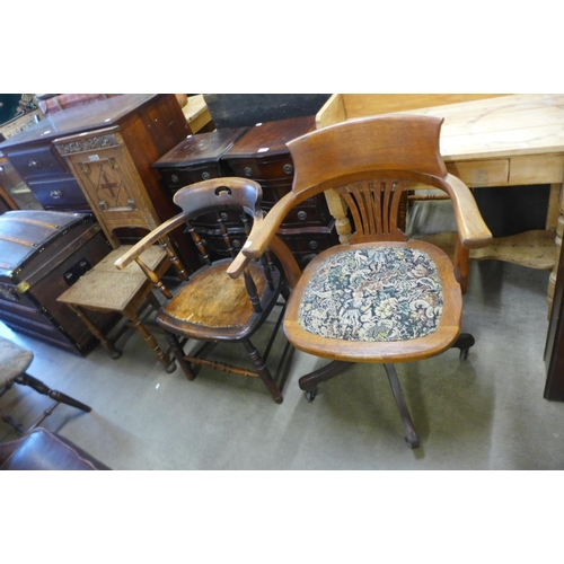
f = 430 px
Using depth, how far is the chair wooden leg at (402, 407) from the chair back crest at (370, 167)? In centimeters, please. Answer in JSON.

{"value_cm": 69.9}

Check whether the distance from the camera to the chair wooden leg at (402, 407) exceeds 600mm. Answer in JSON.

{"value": true}

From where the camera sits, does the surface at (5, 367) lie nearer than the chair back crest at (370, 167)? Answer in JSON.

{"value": false}

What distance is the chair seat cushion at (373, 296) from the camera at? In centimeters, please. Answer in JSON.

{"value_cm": 116.7}

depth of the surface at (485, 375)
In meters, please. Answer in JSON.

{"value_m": 1.383}

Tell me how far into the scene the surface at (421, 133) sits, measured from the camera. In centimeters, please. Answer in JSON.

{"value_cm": 110.8}

